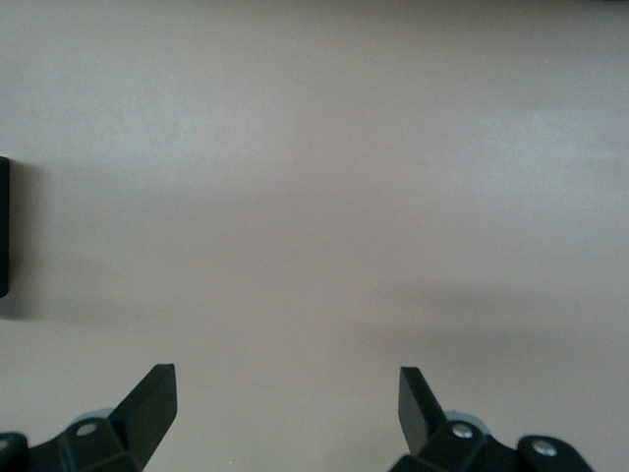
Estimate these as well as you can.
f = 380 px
By my estimate, the spot at column 41, row 455 is 10.3 centimetres from the camera.
The spot at column 55, row 286 lies at roughly 60.6 centimetres from the camera.
The spot at column 41, row 455 lies at a distance from the spot at column 454, row 88 of about 61.1 centimetres.
The camera sees the spot at column 454, row 88 at a depth of 56.6 centimetres.
The distance from the camera to the spot at column 21, row 171 is 58.4 centimetres.
